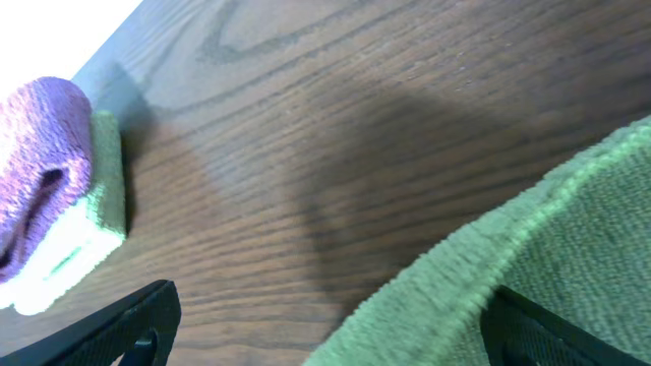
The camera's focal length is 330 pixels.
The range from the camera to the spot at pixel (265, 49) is 17.7 centimetres.
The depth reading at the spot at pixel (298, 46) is 16.4 centimetres.
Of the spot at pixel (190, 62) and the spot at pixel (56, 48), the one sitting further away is the spot at pixel (56, 48).
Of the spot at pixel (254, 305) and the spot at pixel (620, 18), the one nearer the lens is the spot at pixel (620, 18).
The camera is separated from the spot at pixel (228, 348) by 15.6 centimetres.
